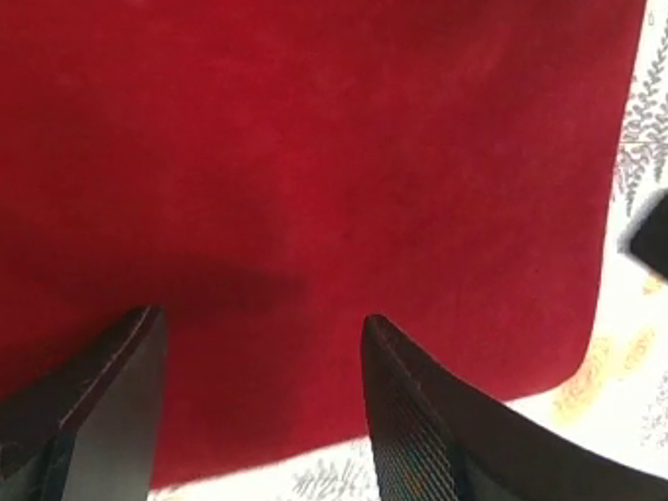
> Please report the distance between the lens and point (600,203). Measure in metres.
0.229 m
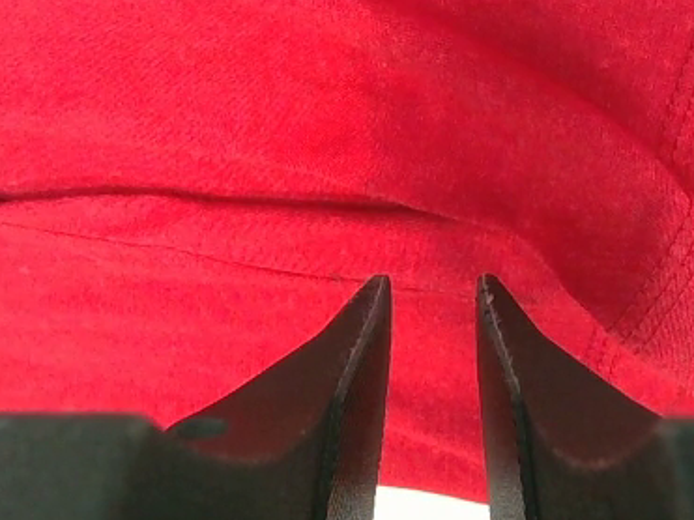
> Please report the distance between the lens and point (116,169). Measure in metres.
0.202 m
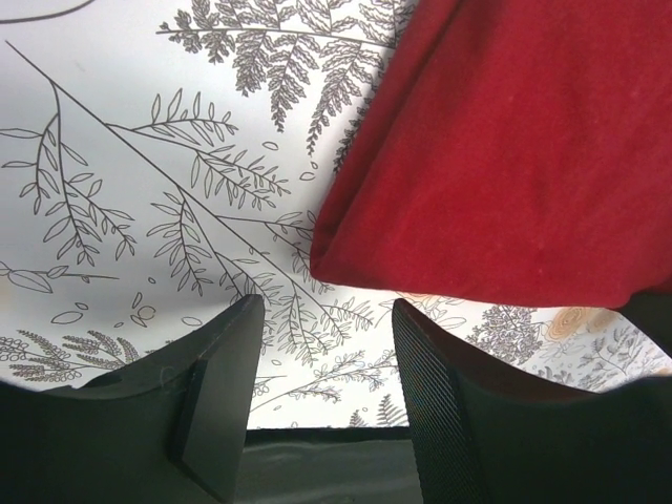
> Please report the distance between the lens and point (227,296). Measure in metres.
0.152 m
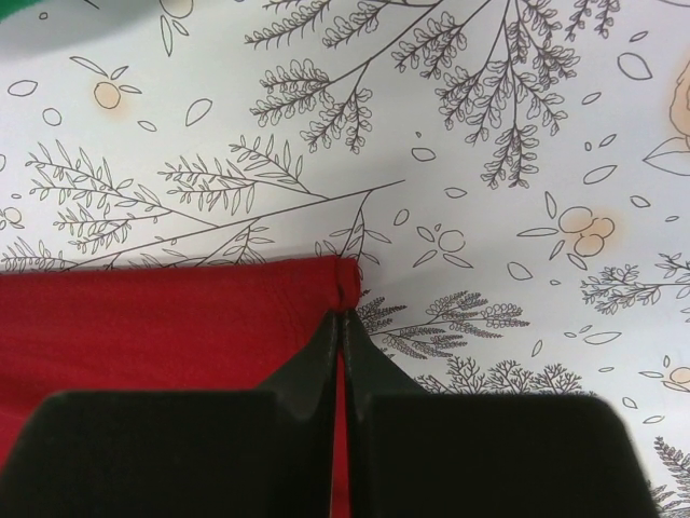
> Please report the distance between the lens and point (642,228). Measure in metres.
0.125 m
